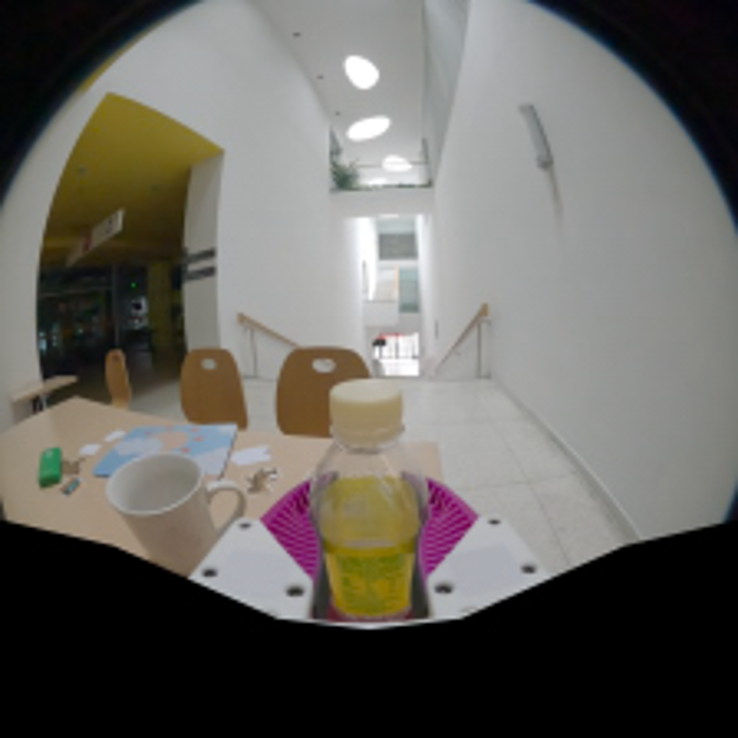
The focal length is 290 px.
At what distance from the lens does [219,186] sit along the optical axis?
9.777 feet

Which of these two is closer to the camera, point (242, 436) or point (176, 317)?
point (242, 436)

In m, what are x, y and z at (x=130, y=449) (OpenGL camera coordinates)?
(-0.487, -0.166, -0.411)

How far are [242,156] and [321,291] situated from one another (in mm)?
3472

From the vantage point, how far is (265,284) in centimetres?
432.7

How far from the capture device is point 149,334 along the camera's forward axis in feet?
22.855

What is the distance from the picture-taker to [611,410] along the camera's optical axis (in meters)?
1.481

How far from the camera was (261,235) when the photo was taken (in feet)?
13.388

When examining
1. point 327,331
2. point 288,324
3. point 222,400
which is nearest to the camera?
point 222,400

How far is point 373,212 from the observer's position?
667.1cm

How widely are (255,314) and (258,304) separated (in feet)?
0.590

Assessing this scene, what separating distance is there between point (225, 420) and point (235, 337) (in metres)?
3.010

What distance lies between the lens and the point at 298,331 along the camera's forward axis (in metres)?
5.411

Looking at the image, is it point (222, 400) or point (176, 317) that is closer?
point (222, 400)

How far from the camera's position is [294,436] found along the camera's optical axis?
53.8 cm

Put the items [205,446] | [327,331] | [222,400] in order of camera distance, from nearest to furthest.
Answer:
[205,446]
[222,400]
[327,331]

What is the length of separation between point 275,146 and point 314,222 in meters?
2.034

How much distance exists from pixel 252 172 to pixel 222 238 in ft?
4.513

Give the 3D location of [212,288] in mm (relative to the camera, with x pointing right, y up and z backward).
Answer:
(-2095, 1065, -3345)

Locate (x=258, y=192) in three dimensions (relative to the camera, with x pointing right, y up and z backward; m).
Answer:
(-1.788, 2.830, -3.777)

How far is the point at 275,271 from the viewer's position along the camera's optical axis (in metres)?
4.551

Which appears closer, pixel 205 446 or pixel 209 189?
pixel 205 446

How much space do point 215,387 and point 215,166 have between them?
380.0 cm
